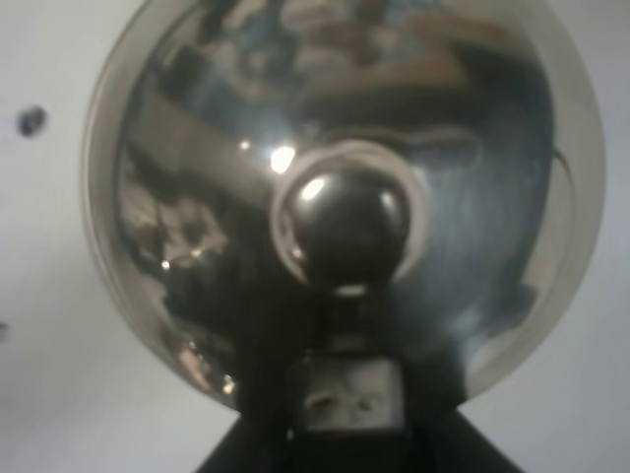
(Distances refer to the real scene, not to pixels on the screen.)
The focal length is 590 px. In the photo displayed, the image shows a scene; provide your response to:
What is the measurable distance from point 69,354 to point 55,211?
2.82 inches

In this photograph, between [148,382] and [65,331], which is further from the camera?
[148,382]

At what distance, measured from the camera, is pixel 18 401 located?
0.25 m

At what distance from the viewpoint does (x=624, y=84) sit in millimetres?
272

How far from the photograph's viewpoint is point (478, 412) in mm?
311

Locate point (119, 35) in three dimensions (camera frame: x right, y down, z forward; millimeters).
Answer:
(-60, -63, 186)

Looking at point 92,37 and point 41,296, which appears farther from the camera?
point 41,296

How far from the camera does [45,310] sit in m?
0.23

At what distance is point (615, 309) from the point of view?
0.925 feet

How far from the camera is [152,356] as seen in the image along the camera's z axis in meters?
0.28

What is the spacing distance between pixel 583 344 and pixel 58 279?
0.24 meters

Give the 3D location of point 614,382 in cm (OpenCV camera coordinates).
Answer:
(14.6, 6.9, 29.0)

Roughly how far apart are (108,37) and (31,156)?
0.05 meters

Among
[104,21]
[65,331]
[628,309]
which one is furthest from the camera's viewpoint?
[628,309]

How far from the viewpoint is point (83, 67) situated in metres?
0.19

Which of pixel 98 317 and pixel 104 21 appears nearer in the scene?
pixel 104 21

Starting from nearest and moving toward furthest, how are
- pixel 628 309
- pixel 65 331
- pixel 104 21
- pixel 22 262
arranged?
pixel 104 21 → pixel 22 262 → pixel 65 331 → pixel 628 309

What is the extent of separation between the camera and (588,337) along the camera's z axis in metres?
0.29

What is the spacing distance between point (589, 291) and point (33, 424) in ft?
0.85

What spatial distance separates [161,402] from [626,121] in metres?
0.26

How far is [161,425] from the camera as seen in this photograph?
0.31 meters

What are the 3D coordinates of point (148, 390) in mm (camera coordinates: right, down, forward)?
(-81, 73, 291)

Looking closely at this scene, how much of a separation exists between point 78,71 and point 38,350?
0.12 meters
